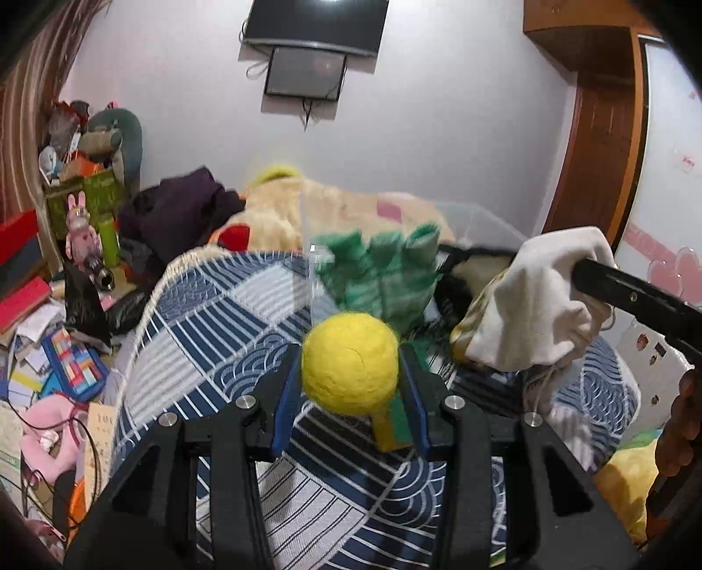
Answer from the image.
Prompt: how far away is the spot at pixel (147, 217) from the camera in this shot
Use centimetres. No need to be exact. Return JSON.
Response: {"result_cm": 52}

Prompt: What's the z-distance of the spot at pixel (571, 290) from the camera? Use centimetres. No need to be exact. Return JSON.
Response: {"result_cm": 10}

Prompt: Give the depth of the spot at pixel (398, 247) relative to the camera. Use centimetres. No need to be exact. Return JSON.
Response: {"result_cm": 16}

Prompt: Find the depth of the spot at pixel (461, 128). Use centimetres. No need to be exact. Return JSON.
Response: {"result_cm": 144}

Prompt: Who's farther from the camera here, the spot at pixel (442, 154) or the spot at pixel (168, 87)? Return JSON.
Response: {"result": "spot at pixel (442, 154)"}

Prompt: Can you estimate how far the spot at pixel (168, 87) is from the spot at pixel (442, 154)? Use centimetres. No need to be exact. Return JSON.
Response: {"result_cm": 174}

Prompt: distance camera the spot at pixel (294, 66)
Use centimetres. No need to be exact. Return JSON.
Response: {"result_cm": 103}

